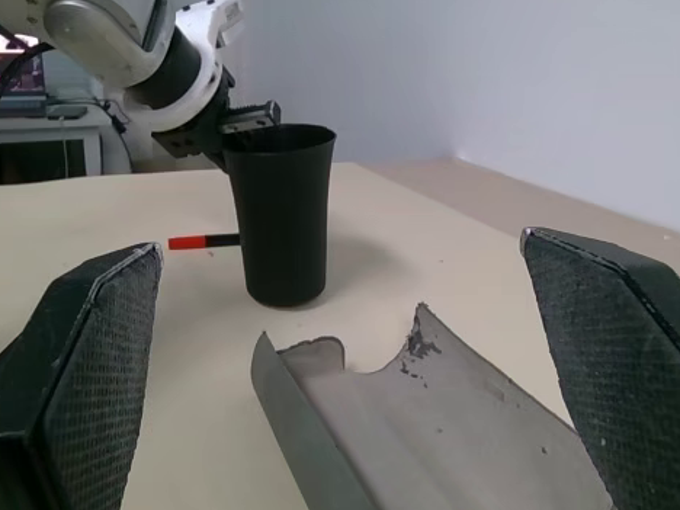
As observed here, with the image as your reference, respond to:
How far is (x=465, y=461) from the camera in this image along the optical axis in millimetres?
275

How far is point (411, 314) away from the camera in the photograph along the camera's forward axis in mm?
414

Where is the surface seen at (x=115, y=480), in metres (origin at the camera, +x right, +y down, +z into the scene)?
(-0.030, 0.030, 0.074)

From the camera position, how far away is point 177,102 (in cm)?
33.8

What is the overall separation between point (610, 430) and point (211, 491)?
205 millimetres

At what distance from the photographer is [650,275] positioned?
7.7 cm

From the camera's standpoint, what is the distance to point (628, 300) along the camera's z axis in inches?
2.98

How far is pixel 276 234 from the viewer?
1.262ft

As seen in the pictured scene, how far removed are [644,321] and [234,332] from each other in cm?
31.8

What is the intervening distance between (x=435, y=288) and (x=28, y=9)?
1.100ft

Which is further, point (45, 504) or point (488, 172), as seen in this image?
point (488, 172)

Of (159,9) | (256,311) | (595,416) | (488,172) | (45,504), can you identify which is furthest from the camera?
(488,172)

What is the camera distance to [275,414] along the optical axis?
27.2cm

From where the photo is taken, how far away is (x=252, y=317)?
0.39 metres

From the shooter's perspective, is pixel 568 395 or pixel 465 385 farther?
pixel 465 385

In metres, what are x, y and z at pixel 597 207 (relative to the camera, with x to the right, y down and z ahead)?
(0.308, -0.059, 0.715)

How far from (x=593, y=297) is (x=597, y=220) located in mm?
636

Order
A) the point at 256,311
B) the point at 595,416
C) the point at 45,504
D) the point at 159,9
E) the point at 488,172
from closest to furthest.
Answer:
1. the point at 45,504
2. the point at 595,416
3. the point at 159,9
4. the point at 256,311
5. the point at 488,172

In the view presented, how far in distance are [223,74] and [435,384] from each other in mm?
234

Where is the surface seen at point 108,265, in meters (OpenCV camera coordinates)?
(-0.034, 0.001, 0.080)

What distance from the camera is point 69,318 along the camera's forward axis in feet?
0.22

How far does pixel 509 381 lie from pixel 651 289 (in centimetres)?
23.0

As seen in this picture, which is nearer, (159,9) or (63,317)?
(63,317)
